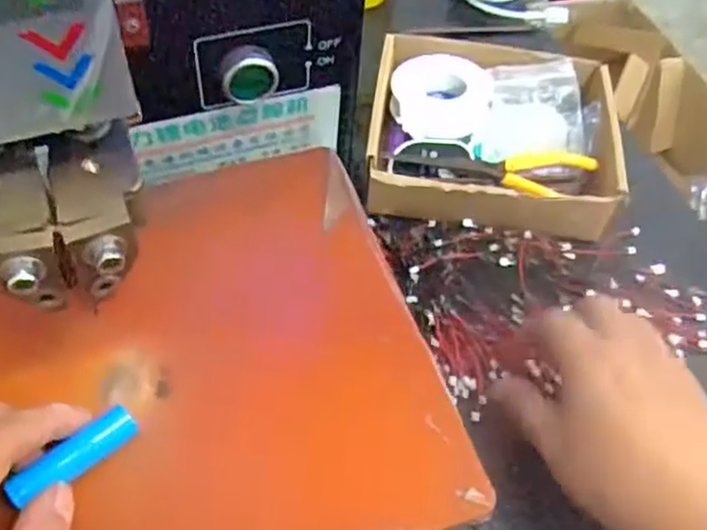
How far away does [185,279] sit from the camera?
324 mm

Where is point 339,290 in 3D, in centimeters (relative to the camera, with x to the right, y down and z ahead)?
(-0.7, 1.2, 32.7)

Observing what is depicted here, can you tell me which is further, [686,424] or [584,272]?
[584,272]

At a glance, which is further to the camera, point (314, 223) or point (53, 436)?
point (314, 223)

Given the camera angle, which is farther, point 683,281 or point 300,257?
point 683,281

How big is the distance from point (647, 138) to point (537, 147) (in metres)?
0.661

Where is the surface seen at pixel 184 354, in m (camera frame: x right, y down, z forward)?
(-0.072, 0.038, 0.308)

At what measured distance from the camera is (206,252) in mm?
333

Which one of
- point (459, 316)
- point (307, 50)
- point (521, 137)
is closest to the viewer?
point (307, 50)

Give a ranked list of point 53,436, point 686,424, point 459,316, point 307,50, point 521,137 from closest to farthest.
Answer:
point 53,436 → point 686,424 → point 307,50 → point 459,316 → point 521,137

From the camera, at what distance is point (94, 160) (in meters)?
0.234

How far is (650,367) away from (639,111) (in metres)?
0.795

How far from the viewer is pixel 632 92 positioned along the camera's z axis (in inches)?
40.11

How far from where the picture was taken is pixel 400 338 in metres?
0.312

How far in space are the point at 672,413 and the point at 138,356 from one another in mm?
237

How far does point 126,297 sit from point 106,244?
0.099 meters

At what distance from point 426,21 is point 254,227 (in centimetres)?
39.7

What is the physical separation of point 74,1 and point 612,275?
38.8cm

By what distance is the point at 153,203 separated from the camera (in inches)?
13.62

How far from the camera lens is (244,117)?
40.4 centimetres

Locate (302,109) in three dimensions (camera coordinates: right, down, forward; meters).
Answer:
(-0.029, -0.089, 0.414)

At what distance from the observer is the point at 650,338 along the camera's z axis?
0.372 m

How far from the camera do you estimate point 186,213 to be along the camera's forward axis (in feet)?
1.135
